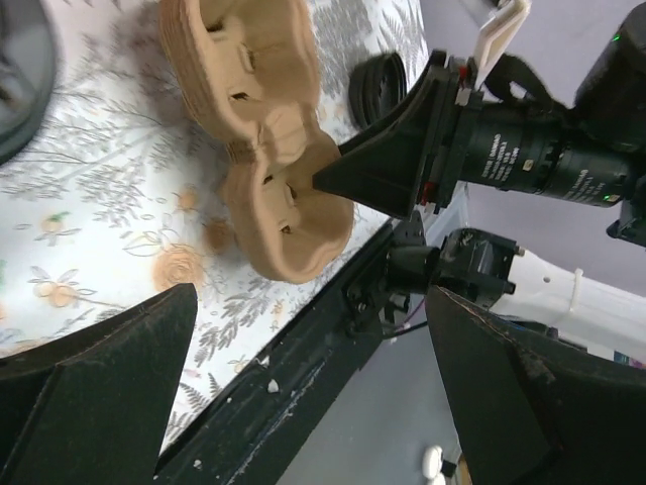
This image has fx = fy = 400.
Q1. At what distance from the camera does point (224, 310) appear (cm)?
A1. About 32.4 centimeters.

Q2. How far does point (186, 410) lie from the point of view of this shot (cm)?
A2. About 30.2 centimeters.

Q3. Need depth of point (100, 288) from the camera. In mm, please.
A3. About 248 millimeters.

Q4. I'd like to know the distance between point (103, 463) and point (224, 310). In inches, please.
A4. About 9.5 inches.

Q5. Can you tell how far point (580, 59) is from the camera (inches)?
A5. About 20.3 inches.

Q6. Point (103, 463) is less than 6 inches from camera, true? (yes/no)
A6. Yes.

